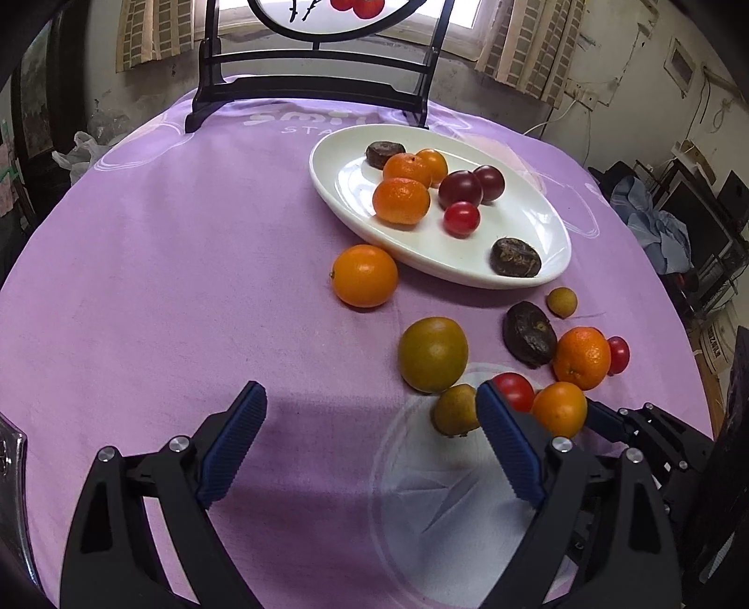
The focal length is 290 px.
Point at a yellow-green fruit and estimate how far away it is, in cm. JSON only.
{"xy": [433, 350], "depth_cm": 13.5}
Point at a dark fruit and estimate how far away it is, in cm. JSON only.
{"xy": [461, 184], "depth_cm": 22.2}
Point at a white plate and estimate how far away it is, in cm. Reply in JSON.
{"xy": [344, 180], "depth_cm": 24.3}
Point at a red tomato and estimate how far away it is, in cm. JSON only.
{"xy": [513, 385], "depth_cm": 13.9}
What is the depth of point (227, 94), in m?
0.322
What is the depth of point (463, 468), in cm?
13.1
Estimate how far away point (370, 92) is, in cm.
34.7
